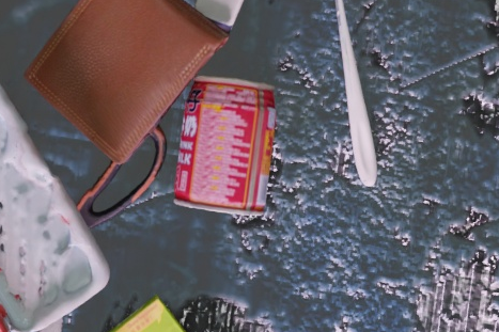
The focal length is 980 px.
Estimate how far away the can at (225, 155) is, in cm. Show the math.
Endpoints: (235, 79), (217, 211)
Physical size: about 9.6 cm
Size in the image = sqrt((235 - 217)^2 + (211 - 79)^2) = 133 px
Depth = focal length * physical size / size in the image = 980 * 9.6 / 133 = 70.7 cm
